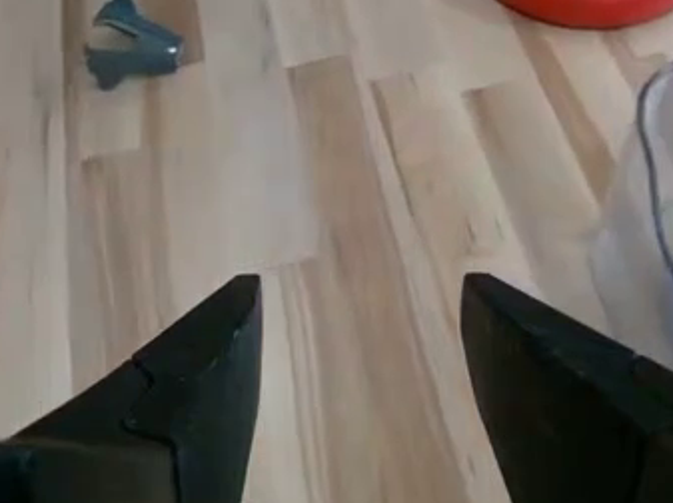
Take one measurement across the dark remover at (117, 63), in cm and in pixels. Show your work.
True size ≈ 4.9 cm
Opposite edges: (98, 86), (152, 22)
Size in pixels = √((152 − 98)² + (86 − 22)²) = 84 px
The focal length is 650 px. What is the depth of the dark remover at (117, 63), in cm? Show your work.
Distance from the camera = focal length × true size / size in pixels = 650 × 4.9 / 84 = 37.9 cm
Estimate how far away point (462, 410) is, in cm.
28.0
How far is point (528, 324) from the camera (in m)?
0.084
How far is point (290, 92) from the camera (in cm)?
36.9
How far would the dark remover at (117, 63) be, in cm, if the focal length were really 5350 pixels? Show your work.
Distance from the camera = focal length × true size / size in pixels = 5350 × 4.9 / 84 = 312.1 cm
